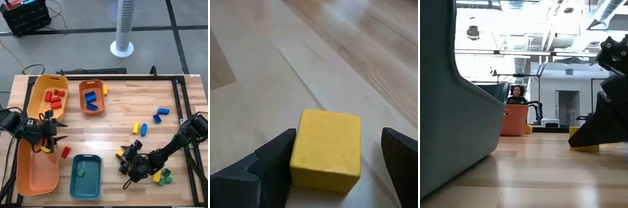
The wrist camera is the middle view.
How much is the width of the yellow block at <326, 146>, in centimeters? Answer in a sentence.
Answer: The yellow block at <326, 146> is roughly 3.0 centimeters across.
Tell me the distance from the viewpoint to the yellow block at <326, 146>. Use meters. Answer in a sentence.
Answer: From where the picture was taken, the yellow block at <326, 146> is about 0.085 meters away.
